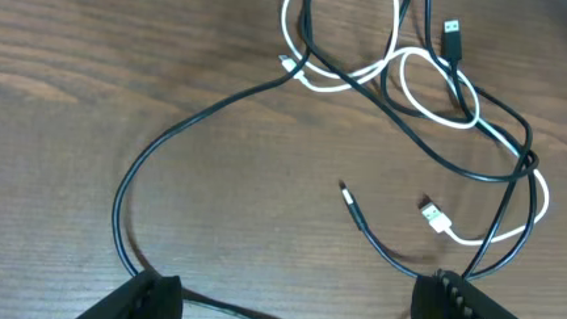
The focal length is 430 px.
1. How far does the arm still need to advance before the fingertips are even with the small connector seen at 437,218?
22.4 cm
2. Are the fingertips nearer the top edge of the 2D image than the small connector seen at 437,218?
no
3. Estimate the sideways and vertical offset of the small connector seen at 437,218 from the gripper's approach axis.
11.6 cm to the right, then 14.1 cm down
